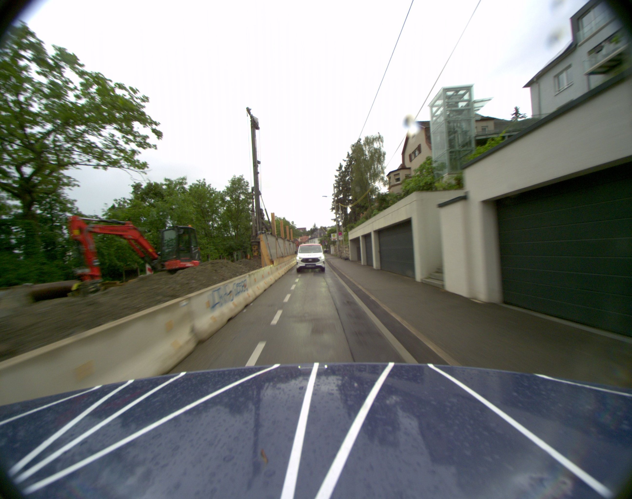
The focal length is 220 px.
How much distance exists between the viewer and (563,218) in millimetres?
3488

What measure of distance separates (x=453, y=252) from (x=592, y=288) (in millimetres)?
2514

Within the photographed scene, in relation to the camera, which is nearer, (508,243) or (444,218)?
(508,243)

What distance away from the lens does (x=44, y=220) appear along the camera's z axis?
41.7 feet

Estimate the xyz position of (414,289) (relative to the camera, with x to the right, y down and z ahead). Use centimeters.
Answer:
(339, 131, 774)

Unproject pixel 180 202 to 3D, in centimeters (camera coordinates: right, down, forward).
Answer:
(-1119, -403, 1816)

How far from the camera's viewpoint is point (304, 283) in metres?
10.8

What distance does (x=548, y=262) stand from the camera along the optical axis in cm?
373

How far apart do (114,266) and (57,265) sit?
2.58 m

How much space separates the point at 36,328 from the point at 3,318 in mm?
2108

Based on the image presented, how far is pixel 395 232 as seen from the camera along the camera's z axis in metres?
10.4

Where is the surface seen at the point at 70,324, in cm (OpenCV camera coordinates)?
(-331, 98, 298)

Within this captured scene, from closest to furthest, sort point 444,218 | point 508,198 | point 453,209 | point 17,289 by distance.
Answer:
point 508,198
point 453,209
point 444,218
point 17,289

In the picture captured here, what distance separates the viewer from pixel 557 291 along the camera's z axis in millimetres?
3664

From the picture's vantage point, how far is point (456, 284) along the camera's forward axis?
18.1 ft

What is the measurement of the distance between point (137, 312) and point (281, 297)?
177 inches

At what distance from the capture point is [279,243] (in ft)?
54.7

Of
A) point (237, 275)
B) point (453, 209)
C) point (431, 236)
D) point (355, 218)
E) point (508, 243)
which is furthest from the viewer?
point (355, 218)

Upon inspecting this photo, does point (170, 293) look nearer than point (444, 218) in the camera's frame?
Yes

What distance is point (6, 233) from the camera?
10882 mm

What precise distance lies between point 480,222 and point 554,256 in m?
1.40

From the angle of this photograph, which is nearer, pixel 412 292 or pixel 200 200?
pixel 412 292

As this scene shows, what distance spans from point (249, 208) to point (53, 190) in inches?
1116
